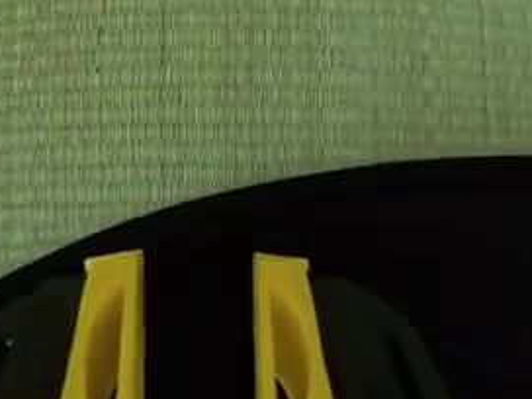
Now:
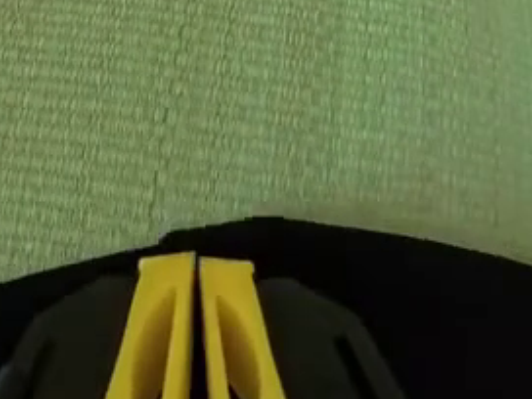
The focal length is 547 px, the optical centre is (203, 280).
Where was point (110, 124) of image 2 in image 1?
out of view
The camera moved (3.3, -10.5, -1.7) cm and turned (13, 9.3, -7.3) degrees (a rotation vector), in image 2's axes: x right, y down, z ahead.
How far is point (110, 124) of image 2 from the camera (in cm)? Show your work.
Match in image 1: out of view, so can't triangulate
Estimated depth ≈ 29.0 cm
